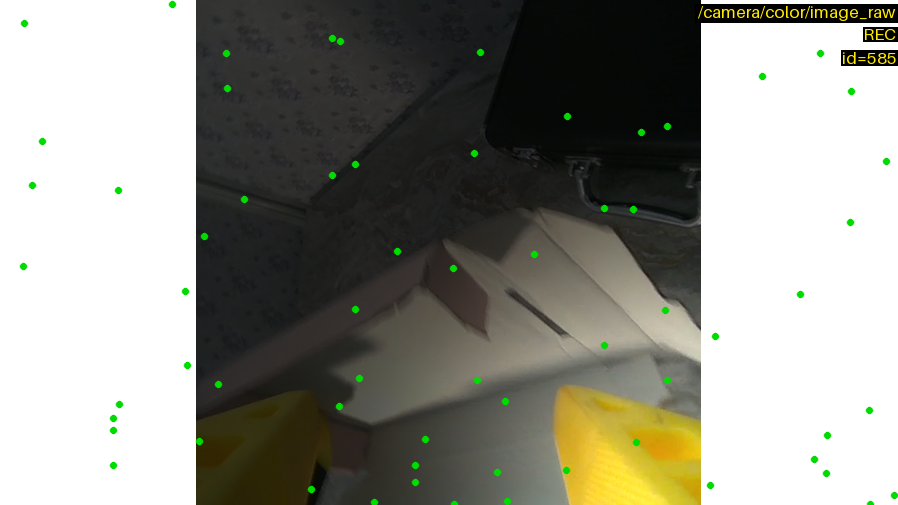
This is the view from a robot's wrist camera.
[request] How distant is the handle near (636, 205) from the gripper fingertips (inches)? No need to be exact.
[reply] 11 in
